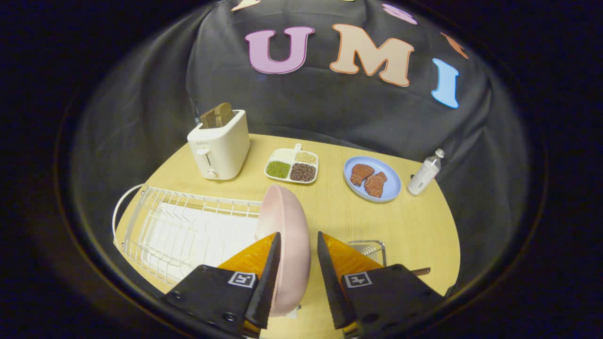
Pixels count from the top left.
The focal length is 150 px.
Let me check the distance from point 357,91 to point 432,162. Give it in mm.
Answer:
442
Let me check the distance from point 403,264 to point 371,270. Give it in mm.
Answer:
330
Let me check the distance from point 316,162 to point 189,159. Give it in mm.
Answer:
494
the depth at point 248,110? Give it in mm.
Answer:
687
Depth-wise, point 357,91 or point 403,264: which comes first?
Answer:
point 403,264
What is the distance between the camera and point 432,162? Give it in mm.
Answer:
342
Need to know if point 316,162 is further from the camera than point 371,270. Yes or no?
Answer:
Yes
